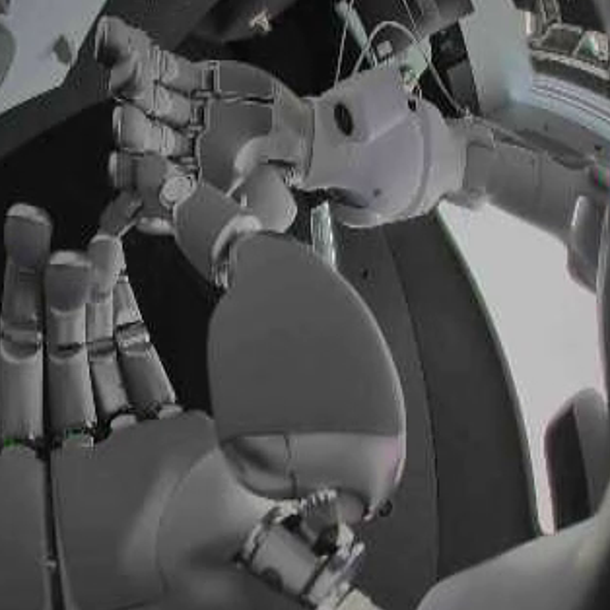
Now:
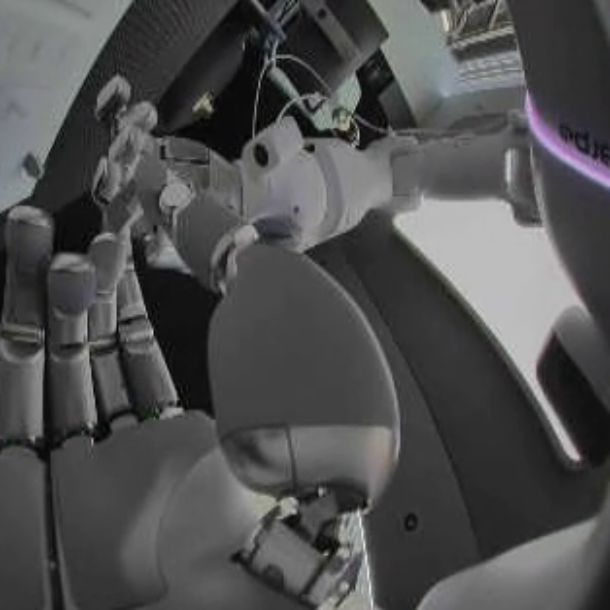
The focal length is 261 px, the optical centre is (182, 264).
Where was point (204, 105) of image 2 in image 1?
[261, 23]
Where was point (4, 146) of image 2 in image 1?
[31, 23]
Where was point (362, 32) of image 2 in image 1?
out of view
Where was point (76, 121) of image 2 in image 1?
[120, 6]
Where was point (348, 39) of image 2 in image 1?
out of view
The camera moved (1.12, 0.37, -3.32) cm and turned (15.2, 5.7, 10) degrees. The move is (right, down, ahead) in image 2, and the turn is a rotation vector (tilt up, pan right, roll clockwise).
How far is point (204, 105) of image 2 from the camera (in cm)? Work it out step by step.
Same point in image 1: (261, 23)
Lens distortion: too large to triangulate
Estimated depth ≈ 136.7 cm
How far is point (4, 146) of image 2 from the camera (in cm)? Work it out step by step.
Same point in image 1: (31, 23)
Lens distortion: too large to triangulate
Estimated depth ≈ 21.4 cm
